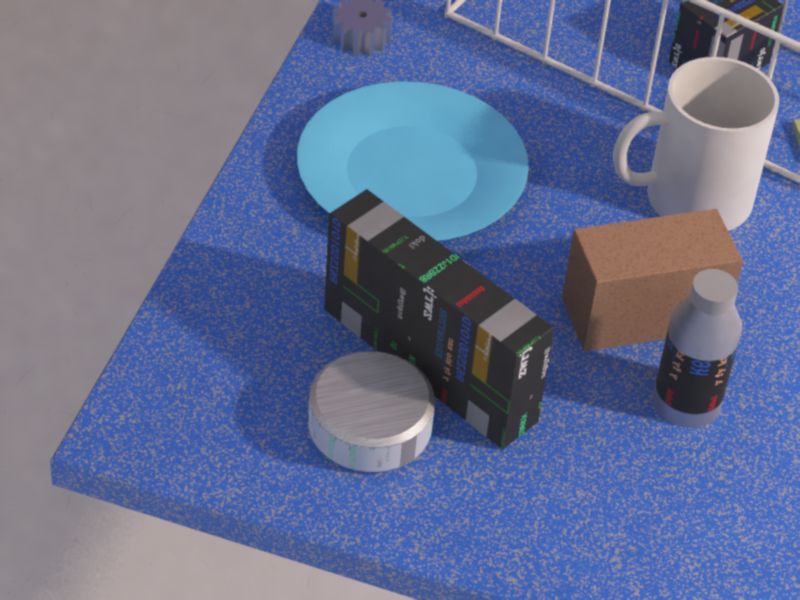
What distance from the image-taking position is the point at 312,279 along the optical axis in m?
1.551

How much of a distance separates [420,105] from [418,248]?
0.259 meters

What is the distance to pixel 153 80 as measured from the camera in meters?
2.761

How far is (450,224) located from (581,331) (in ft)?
0.452

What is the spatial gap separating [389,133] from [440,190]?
73mm

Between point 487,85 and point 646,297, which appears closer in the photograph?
point 646,297

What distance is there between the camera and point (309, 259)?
156.5 centimetres

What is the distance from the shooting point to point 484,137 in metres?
1.651

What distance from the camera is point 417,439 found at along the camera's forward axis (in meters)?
1.423

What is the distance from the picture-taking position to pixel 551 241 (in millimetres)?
1593

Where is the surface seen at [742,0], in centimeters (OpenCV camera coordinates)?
(27.5, -24.1, 170.2)

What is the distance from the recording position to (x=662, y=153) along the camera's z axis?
158.6 centimetres

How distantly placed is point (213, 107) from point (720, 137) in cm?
129.3

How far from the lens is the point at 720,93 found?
1.608m

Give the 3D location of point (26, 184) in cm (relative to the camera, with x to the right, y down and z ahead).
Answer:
(-46.1, -14.3, 261.6)

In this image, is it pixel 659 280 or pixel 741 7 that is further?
pixel 741 7

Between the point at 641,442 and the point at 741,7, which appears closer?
the point at 641,442

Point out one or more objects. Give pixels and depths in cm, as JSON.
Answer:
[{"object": "plate", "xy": [416, 155], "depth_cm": 164.2}, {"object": "mug", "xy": [701, 150], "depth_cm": 155.0}]
